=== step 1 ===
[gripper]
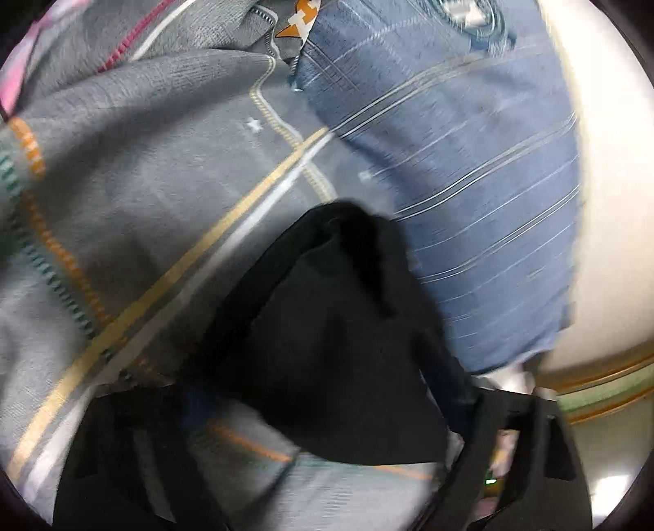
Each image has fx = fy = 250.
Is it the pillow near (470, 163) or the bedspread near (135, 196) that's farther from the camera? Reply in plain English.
The pillow is further.

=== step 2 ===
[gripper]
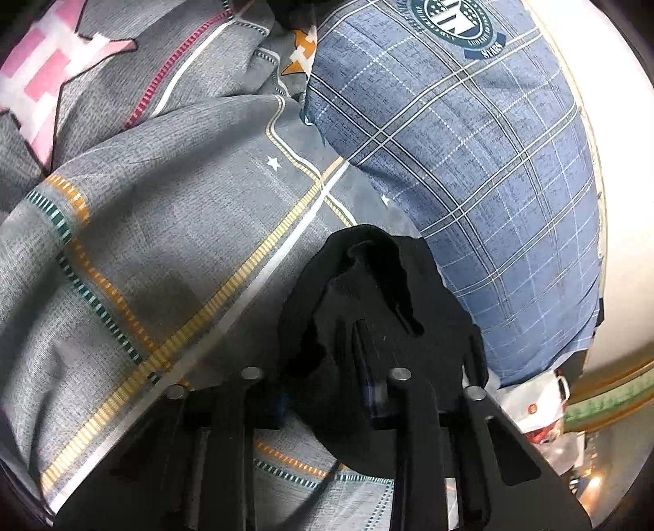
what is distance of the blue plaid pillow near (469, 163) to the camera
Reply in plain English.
It's roughly 28.4 centimetres from the lens.

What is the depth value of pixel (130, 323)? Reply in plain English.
Roughly 8.4 centimetres from the viewpoint.

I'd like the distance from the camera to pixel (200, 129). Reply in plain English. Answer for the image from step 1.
Estimated at 12.3 centimetres.

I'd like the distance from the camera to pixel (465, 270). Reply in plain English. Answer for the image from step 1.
Pixel (465, 270) sits about 40.9 centimetres away.

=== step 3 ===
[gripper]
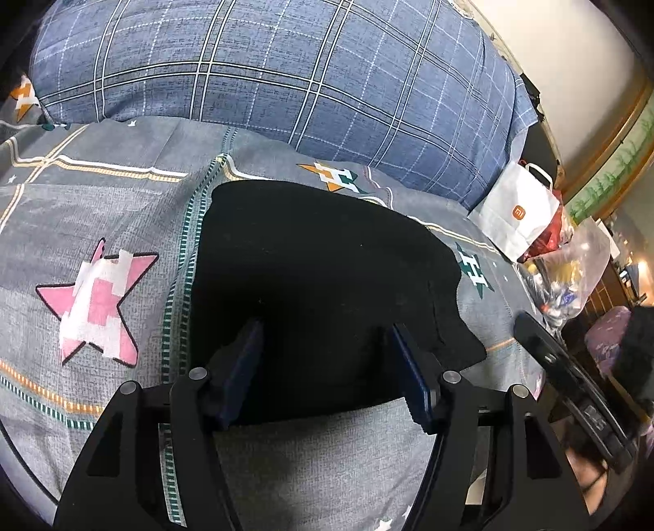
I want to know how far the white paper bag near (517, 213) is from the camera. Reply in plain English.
That's 46.1 centimetres.

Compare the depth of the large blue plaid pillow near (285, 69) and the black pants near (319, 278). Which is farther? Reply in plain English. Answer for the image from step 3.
The large blue plaid pillow, I'd say.

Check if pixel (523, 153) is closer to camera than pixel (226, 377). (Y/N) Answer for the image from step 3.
N

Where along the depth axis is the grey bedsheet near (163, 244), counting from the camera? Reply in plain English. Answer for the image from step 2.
Depth: 10.8 centimetres.

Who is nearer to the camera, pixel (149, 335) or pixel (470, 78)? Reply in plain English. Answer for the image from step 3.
That's pixel (149, 335).

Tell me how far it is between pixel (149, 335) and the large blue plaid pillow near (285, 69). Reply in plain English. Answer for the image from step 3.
About 33.7 centimetres, straight-line.

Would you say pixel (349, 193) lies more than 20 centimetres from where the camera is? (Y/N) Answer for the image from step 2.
Y

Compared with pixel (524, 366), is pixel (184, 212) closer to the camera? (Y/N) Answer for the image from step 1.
Y

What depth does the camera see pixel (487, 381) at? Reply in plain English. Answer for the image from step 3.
It's 22.7 centimetres away.

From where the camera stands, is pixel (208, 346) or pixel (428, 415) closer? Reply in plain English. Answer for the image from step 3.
It's pixel (428, 415).

